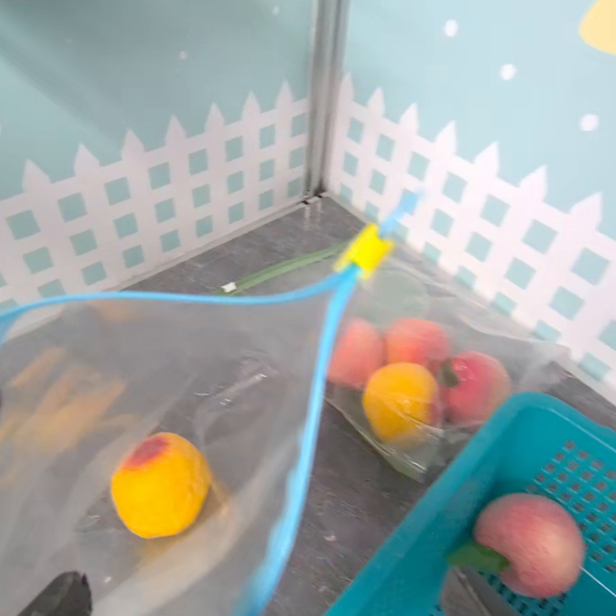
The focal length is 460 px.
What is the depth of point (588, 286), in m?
0.506
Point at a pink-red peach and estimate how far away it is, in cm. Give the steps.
Pixel: (524, 526)
Opposite edges: (507, 561), (572, 517)
Apparent span = sqrt((572 - 507)**2 + (561 - 517)**2) = 78 px
Real span ~ 5.7 cm
Depth = focal length * real span / apparent span = 460 * 5.7 / 78 = 33.6 cm
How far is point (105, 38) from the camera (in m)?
0.478
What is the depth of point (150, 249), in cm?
67.2
